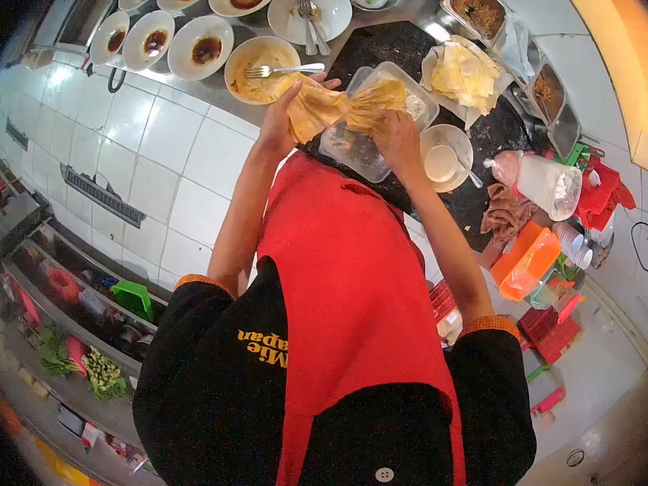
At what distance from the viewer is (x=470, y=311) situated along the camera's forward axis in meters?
0.370

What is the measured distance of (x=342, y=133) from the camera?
530 mm

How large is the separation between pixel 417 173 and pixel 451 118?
24.1cm

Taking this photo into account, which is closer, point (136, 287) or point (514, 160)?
point (514, 160)

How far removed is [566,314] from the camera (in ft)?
2.389

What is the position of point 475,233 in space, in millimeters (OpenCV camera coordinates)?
(484, -31, 697)

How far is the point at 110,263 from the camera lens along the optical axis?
5.206 feet

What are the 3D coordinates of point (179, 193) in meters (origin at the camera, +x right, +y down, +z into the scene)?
(-0.957, -0.320, 1.431)

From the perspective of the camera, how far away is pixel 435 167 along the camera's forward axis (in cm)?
57.8

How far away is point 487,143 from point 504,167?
90mm

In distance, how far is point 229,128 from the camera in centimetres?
126.6

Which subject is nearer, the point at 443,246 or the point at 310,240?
the point at 310,240

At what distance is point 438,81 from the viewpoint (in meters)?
0.449

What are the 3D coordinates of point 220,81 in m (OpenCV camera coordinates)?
(-0.241, -0.359, 0.440)

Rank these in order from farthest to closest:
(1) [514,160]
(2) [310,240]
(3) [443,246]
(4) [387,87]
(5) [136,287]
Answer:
(5) [136,287] > (1) [514,160] > (4) [387,87] > (3) [443,246] > (2) [310,240]

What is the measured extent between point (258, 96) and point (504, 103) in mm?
656

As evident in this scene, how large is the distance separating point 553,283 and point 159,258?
8.355 ft

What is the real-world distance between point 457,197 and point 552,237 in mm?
415

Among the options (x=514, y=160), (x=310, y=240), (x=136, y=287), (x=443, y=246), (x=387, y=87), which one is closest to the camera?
(x=310, y=240)

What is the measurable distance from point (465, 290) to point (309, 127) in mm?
387

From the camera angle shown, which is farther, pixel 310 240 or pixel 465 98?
pixel 465 98

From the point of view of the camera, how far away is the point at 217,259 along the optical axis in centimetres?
39.5

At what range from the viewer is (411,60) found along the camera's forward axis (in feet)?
1.446
